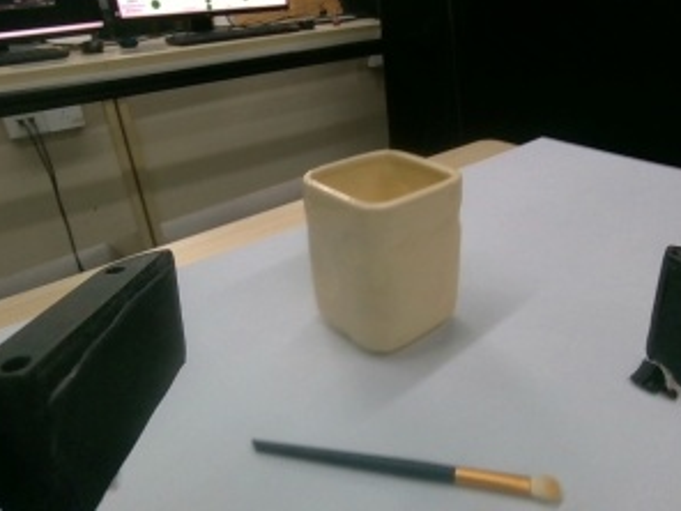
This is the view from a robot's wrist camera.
> Jaw opening for the cream square cup at (385, 245)?
A) 4.9 cm
B) 19.3 cm
C) 9.8 cm
C
> Along its longest axis, how long is the cream square cup at (385, 245)?
A) 24.5 cm
B) 14.0 cm
B
